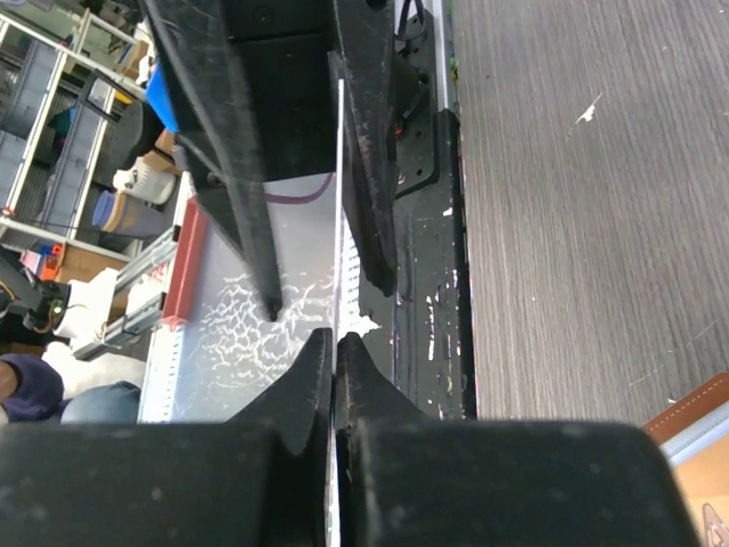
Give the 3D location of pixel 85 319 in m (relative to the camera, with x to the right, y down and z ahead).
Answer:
(-0.517, 0.086, 0.888)

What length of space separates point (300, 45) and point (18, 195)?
13.325 feet

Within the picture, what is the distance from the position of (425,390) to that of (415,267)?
0.331 feet

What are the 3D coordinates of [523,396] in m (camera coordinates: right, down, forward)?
(0.098, 0.076, 0.306)

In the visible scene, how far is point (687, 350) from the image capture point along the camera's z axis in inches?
9.90

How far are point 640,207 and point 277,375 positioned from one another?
0.351m

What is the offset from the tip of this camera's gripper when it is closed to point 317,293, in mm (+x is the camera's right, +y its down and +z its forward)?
(-38, 0, 338)

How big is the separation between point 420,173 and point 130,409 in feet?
2.808

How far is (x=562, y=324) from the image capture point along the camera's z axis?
303mm

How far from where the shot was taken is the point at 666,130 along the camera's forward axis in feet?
0.959

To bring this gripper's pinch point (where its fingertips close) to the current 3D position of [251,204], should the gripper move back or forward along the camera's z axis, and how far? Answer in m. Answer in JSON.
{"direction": "back", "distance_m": 0.028}

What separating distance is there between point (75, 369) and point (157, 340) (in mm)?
439

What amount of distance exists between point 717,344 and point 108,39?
4.779 metres

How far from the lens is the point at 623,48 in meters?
0.329

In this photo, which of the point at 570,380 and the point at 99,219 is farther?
the point at 99,219

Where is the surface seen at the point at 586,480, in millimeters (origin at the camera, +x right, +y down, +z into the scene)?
(14, 13, 32)

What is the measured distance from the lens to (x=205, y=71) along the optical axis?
0.126 meters

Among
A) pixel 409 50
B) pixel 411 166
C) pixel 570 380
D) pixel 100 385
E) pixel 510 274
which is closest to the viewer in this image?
pixel 570 380

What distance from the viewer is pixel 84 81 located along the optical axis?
152.71 inches

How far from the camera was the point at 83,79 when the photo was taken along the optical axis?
3.873 metres

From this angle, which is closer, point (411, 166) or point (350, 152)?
point (350, 152)

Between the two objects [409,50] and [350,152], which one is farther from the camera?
[409,50]

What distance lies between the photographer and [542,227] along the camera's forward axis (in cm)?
33.2

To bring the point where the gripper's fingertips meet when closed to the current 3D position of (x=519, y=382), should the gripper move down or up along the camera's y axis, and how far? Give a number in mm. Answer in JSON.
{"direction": "down", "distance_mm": 48}

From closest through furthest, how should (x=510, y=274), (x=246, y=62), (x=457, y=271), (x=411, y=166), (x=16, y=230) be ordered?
(x=246, y=62)
(x=510, y=274)
(x=457, y=271)
(x=411, y=166)
(x=16, y=230)

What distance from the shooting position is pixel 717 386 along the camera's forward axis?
0.231 meters

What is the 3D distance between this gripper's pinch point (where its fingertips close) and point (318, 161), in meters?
0.072
